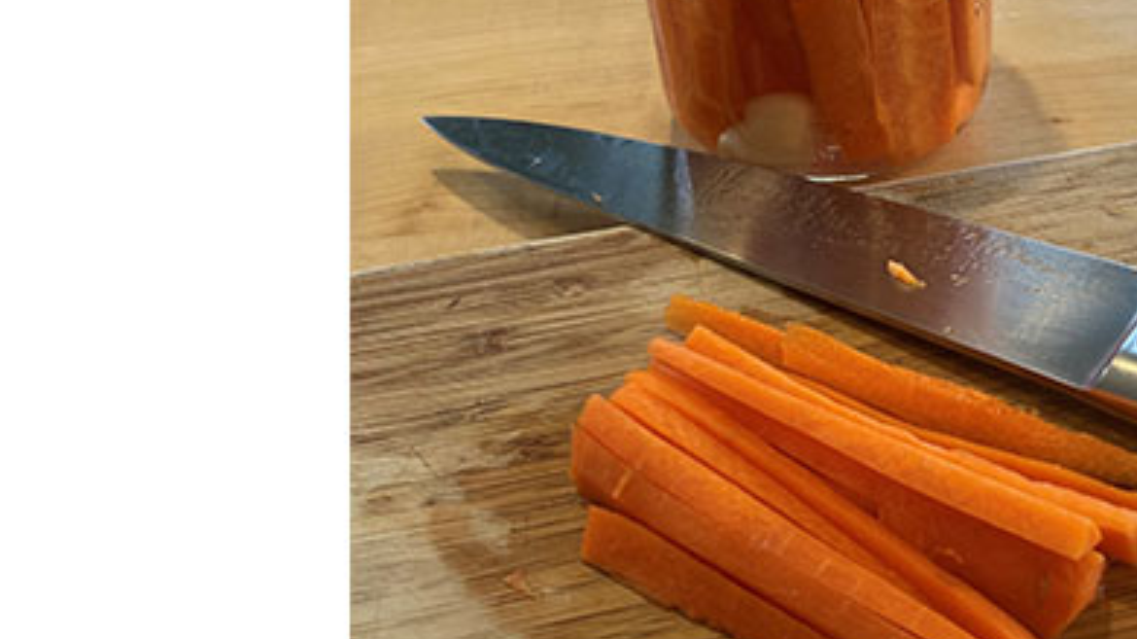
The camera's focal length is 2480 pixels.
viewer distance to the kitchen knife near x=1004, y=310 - 0.571 meters
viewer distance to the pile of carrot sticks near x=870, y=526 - 0.516 meters
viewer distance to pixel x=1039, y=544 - 0.499 meters
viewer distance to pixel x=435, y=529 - 0.530 meters
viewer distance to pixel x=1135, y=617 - 0.506 meters
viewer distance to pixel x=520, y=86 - 0.680 meters
